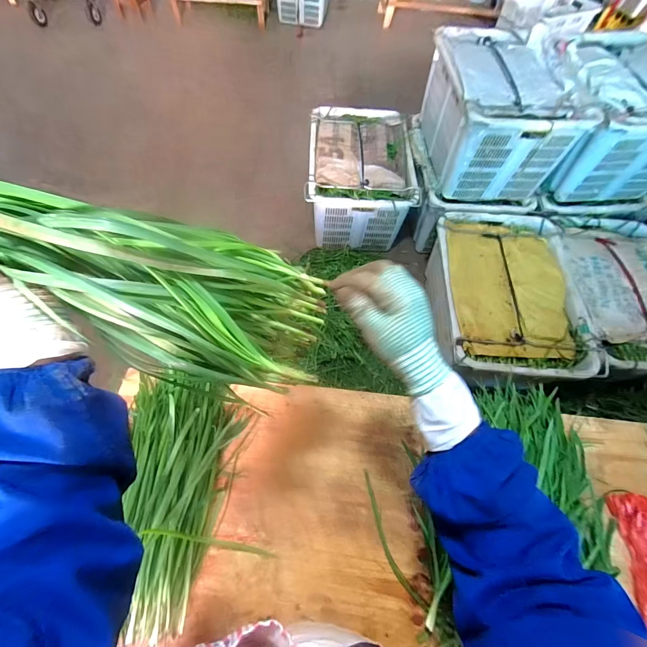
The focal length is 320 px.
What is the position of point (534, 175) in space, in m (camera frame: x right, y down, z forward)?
(0.862, -0.605, 1.301)

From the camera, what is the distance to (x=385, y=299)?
11.76 inches

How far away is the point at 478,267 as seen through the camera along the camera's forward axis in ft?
3.927

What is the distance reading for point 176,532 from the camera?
54.2 centimetres

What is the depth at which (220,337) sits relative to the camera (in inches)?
11.49

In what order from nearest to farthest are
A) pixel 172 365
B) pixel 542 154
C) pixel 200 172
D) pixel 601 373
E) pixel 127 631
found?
pixel 172 365
pixel 127 631
pixel 601 373
pixel 542 154
pixel 200 172

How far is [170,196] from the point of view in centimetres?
184.6

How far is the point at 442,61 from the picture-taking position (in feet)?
4.244

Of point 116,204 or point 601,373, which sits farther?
point 116,204

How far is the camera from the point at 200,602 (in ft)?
1.767

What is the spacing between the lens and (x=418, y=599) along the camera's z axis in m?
0.555

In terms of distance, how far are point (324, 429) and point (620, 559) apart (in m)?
0.607

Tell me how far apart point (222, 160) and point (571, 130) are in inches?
74.77

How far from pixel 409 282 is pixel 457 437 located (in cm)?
15.1

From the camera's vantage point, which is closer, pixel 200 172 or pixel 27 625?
pixel 27 625

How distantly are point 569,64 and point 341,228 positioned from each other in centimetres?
107.7

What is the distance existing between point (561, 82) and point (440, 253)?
763mm

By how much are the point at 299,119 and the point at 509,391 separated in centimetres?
238.5

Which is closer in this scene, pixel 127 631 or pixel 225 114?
pixel 127 631

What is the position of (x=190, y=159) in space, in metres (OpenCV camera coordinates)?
(-0.873, -1.074, 2.086)

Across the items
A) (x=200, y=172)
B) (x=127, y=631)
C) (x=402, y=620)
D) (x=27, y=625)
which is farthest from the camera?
(x=200, y=172)

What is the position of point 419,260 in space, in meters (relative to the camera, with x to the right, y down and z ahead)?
(0.531, -0.350, 1.758)

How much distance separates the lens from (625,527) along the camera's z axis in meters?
0.605
